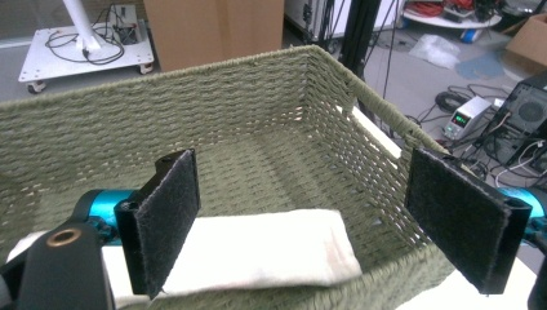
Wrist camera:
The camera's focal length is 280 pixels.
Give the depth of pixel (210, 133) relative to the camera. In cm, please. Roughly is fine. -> 36cm
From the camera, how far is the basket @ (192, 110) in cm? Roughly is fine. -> 33cm
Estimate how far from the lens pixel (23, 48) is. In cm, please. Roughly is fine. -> 202cm
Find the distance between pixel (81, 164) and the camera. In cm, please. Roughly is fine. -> 31cm
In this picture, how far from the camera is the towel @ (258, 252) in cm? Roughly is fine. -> 25cm
